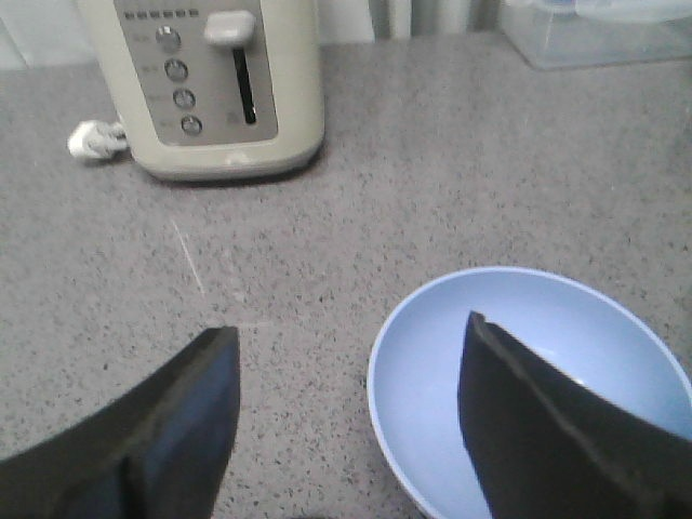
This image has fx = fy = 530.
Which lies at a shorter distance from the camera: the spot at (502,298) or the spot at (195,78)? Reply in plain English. The nearer one is the spot at (502,298).
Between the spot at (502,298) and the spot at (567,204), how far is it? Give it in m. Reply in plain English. I get 0.144 m.
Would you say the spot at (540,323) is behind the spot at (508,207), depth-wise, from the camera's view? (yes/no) no
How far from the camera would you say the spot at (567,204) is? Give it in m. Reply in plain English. Maybe 0.384 m.
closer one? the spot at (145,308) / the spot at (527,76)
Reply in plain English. The spot at (145,308), it seems.
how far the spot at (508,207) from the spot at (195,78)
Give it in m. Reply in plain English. I get 0.233 m.
